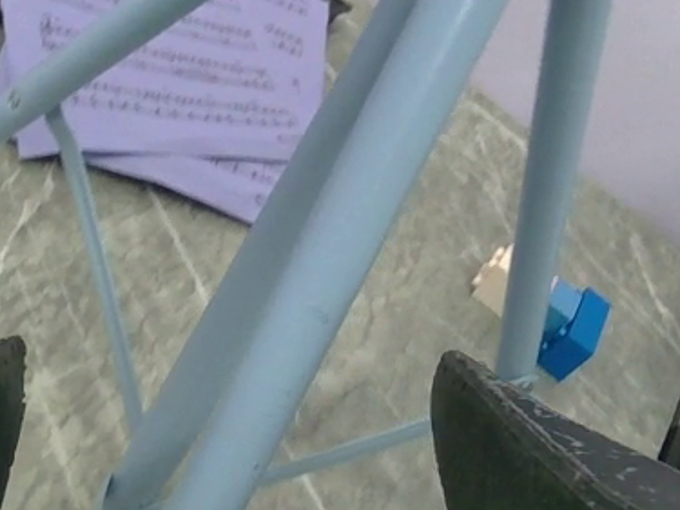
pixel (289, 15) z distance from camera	0.621 metres
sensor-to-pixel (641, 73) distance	0.718 metres
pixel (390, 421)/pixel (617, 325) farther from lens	pixel (617, 325)
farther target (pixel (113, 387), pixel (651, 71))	pixel (651, 71)
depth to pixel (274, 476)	0.335 metres
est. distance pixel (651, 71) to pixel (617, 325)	0.252 metres
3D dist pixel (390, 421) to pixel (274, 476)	0.101 metres
